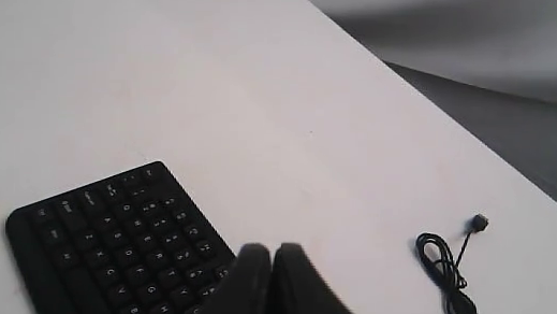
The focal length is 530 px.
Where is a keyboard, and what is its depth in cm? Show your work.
Pixel: (119, 257)
Edge pixels: (35, 308), (210, 225)
Apparent size = √((210 - 35)² + (308 - 225)²) = 194 px
True size ≈ 14.8 cm
Distance = focal length × true size / apparent size = 530 × 14.8 / 194 = 40.4 cm
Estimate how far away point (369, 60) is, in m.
0.771
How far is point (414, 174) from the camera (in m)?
0.604
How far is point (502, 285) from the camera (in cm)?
51.0
